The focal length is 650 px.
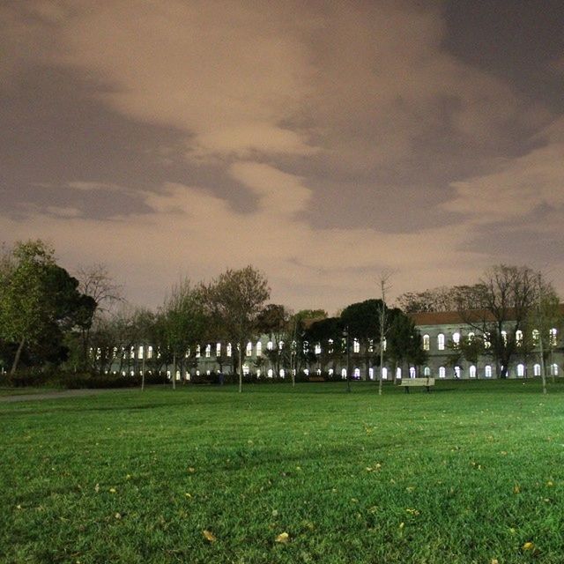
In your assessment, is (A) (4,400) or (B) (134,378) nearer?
(A) (4,400)

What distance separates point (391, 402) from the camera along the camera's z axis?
26.2 m

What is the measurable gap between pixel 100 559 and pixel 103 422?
458 inches

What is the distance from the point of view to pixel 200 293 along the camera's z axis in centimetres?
6556

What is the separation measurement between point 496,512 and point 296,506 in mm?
1905

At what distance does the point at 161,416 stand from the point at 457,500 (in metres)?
12.8

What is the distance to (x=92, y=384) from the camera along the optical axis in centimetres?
4694

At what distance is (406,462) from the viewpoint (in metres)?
9.09

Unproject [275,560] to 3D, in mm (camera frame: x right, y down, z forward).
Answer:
(-49, 2072, 4805)

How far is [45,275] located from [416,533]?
4230cm

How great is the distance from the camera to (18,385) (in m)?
46.0

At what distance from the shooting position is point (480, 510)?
619 cm

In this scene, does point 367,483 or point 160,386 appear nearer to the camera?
point 367,483

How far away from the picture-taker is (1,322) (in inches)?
1582

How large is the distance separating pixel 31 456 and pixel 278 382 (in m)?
59.5

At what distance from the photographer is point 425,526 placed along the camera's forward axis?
5.62m

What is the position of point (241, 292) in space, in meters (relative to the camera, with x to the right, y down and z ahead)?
(-3.96, 1.00, 63.81)

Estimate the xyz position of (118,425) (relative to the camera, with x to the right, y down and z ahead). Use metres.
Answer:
(-3.87, 3.39, 15.32)

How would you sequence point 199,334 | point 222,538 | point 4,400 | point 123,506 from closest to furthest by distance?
point 222,538 → point 123,506 → point 4,400 → point 199,334

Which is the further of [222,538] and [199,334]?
[199,334]

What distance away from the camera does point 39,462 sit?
9.33 m

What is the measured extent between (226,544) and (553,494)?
3.68 metres

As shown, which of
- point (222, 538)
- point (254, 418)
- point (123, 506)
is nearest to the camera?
point (222, 538)
